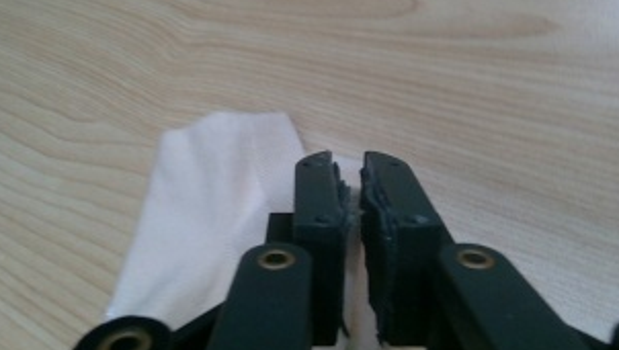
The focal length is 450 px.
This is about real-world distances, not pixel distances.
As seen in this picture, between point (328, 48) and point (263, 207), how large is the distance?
0.230 feet

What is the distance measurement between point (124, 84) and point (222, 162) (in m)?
0.068

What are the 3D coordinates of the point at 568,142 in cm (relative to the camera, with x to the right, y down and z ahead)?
(7.9, -1.0, 13.4)

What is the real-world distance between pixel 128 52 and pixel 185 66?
34 millimetres

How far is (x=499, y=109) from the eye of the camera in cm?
14.5

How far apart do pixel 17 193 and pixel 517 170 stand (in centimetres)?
18.9

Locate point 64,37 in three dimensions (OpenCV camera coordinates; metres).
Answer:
(-0.122, -0.069, 0.220)

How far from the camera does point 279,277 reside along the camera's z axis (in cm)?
6.9

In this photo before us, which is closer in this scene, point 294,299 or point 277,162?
point 294,299

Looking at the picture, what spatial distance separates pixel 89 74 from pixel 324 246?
17.2cm

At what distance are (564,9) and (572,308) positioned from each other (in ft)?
0.341

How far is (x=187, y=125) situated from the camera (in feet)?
0.574

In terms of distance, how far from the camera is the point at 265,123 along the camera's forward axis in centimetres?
16.5

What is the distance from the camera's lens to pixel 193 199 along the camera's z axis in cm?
15.8

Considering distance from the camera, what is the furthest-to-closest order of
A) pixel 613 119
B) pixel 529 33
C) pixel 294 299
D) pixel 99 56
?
pixel 99 56 > pixel 529 33 > pixel 613 119 > pixel 294 299

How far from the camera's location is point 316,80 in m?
0.169

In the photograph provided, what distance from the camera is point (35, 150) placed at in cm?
19.0

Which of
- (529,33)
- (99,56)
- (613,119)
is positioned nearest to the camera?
(613,119)

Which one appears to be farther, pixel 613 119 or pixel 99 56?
pixel 99 56

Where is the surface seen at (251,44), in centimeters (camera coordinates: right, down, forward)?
(-2.4, -5.5, 18.6)

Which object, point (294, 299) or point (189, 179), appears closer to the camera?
point (294, 299)

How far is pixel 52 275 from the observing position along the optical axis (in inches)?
6.32

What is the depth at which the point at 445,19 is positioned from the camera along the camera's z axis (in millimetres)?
166
